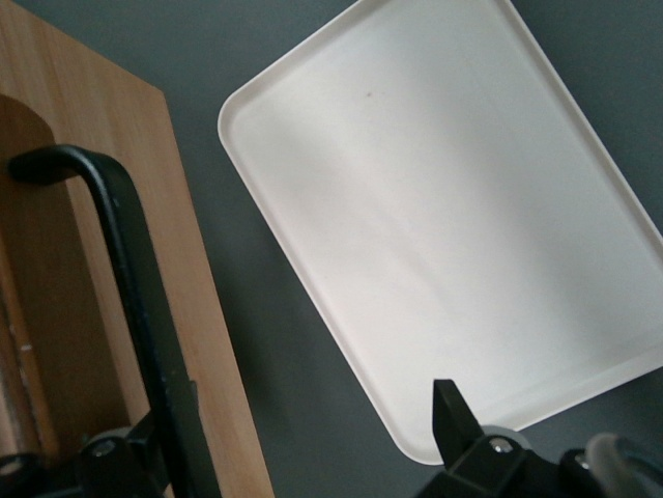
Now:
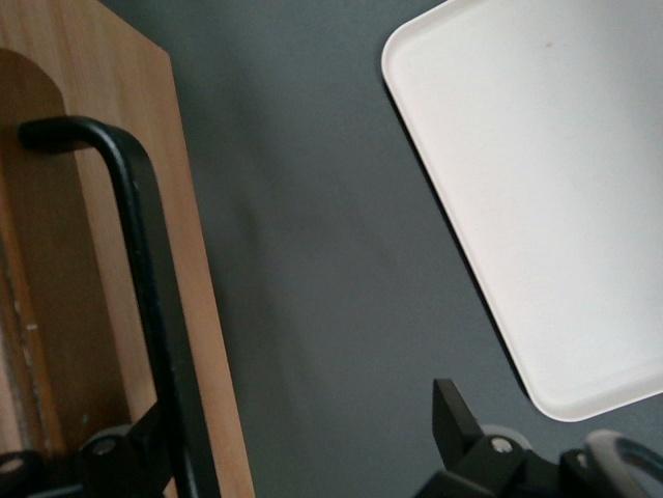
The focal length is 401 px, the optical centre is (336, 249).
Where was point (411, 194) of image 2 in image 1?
[261, 247]
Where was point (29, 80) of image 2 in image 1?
moved
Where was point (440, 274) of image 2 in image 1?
[296, 321]
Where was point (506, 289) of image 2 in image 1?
[358, 333]
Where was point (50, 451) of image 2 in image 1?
on the gripper
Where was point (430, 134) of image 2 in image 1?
[271, 189]
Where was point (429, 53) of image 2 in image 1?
[262, 114]
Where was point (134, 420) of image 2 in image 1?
on the gripper
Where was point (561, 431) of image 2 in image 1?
hidden
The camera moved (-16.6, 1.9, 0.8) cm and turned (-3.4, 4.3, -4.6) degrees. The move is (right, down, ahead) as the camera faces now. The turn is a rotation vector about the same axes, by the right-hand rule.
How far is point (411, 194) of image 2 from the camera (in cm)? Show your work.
Same point in image 1: (261, 247)
Lens distortion: small
Corrected for the turn = (261, 247) rotated by (3.4, -4.3, 4.6) degrees = (231, 216)
Disparity in x = 231 - 411 = -180 px
Pixels from centre = 231 - 336 = -105 px
Depth = (focal length · move right - pixels from centre · move ahead) / disparity = (401 · (-16.6) - (-105) · 0.8) / (-180) = (-6656.6 - (-84)) / (-180) = -6572.6 / (-180) = 36.5 cm
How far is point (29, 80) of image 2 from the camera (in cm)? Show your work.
Same point in image 1: it moved, so can't triangulate
Depth by eye ≈ 12.4 cm
